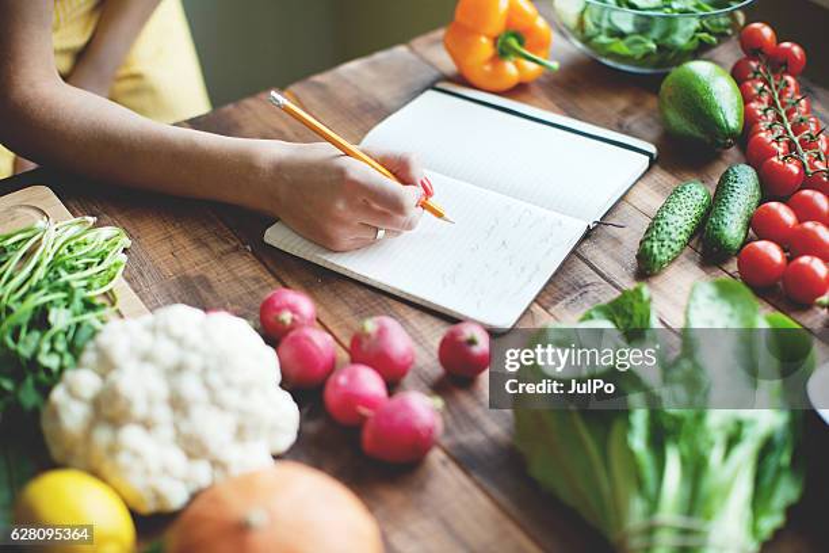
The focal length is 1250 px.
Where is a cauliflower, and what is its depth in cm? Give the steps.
Position in the image: (169, 405)
Edge pixels: (45, 430), (286, 392)
Span in pixels = √((286 − 45)² + (430 − 392)²) = 244 px
Actual span ≈ 14.1 cm
Depth = focal length × actual span / span in pixels = 1250 × 14.1 / 244 = 72.2 cm
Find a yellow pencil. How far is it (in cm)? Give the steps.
Position in the image: (344, 147)
Edge pixels: (271, 94), (454, 221)
Span in pixels = √((454 − 271)² + (221 − 94)²) = 223 px
Actual span ≈ 15.6 cm
Depth = focal length × actual span / span in pixels = 1250 × 15.6 / 223 = 87.4 cm
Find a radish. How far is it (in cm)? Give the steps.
Position in the image: (402, 428)
Edge pixels: (363, 452), (436, 408)
Span in pixels = √((436 − 363)² + (452 − 408)²) = 85 px
Actual span ≈ 5.0 cm
Depth = focal length × actual span / span in pixels = 1250 × 5.0 / 85 = 73.5 cm
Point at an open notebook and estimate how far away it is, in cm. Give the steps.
Position in the image: (488, 202)
Edge pixels: (333, 270), (645, 142)
Span in pixels = √((645 − 333)² + (270 − 142)²) = 337 px
Actual span ≈ 24.3 cm
Depth = focal length × actual span / span in pixels = 1250 × 24.3 / 337 = 90.1 cm
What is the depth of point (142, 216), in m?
0.903
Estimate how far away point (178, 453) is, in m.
0.717
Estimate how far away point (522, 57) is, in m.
1.011
